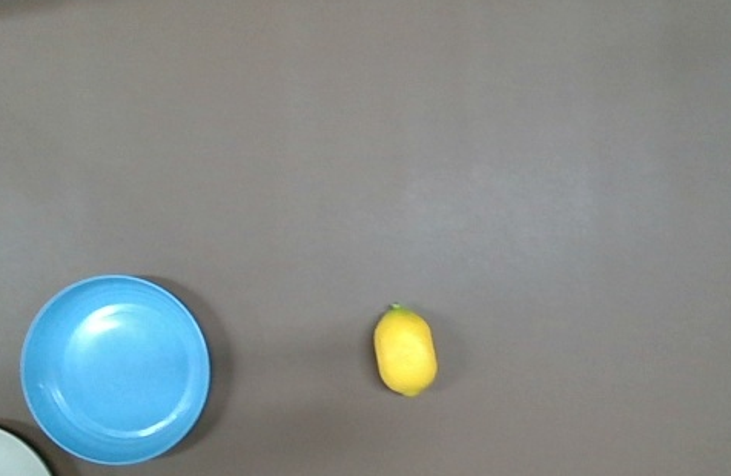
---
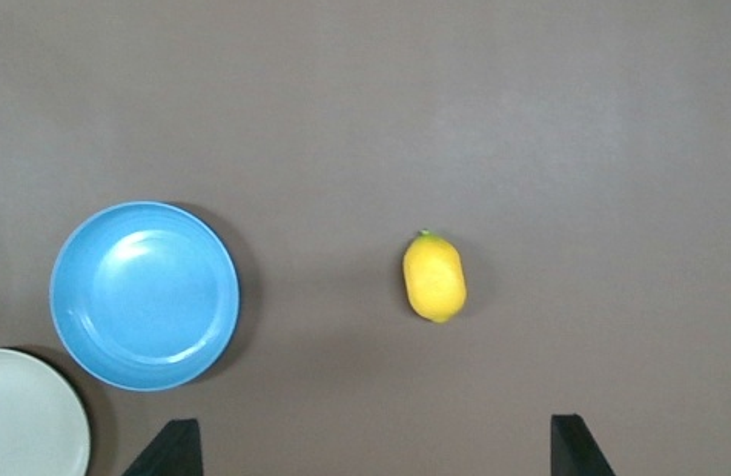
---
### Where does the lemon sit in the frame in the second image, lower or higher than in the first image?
Higher.

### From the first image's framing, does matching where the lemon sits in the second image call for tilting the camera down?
Yes.

